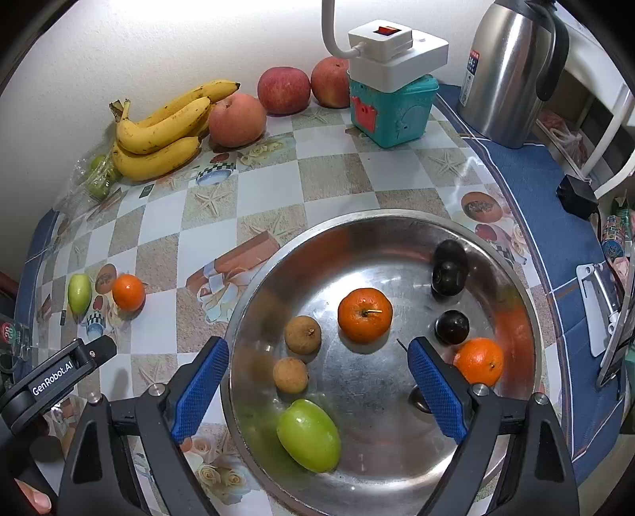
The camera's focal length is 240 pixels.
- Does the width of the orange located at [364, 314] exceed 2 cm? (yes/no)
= yes
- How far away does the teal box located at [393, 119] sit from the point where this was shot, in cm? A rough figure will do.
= 20
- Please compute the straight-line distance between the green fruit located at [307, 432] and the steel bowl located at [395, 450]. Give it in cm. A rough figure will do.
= 8
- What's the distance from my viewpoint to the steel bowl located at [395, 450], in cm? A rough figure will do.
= 14
